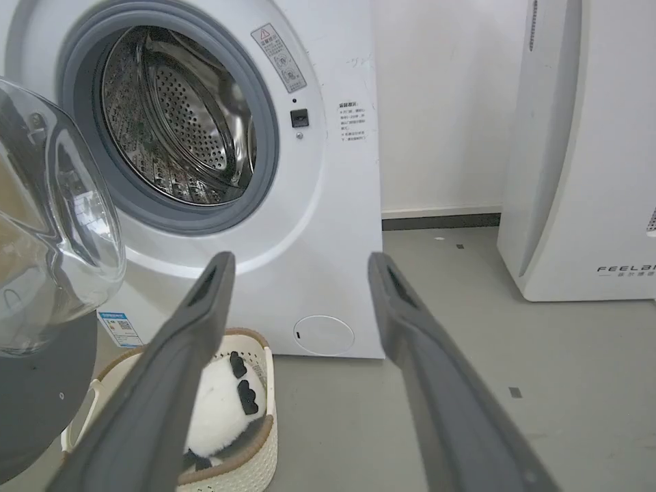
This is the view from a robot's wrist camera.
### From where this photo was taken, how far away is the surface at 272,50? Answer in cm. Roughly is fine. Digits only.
39

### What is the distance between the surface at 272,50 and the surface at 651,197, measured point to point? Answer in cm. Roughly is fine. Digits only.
65

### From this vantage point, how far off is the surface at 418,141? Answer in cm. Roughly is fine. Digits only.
91

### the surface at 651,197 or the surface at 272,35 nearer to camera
surface at 272,35

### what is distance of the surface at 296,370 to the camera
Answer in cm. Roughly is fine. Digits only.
68

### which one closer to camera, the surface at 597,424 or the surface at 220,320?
surface at 220,320

